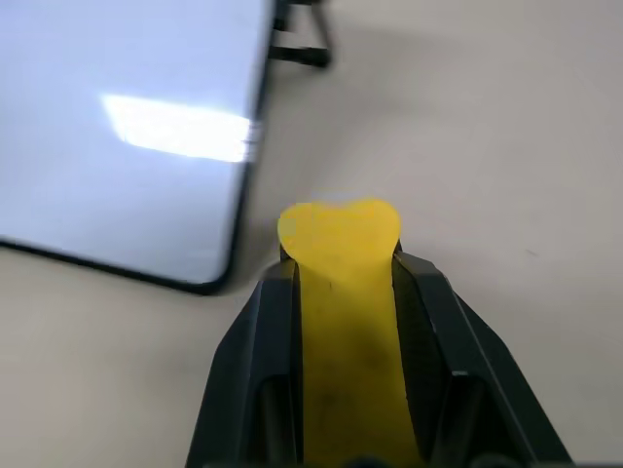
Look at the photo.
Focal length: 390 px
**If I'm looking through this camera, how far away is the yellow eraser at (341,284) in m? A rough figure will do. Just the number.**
0.09

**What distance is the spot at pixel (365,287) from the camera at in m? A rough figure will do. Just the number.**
0.09

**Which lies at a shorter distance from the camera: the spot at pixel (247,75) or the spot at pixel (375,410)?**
spot at pixel (375,410)

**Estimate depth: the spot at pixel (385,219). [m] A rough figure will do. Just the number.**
0.10

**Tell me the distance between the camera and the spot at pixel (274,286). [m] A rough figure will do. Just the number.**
0.08

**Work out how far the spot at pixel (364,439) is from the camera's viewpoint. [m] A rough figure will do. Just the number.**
0.08

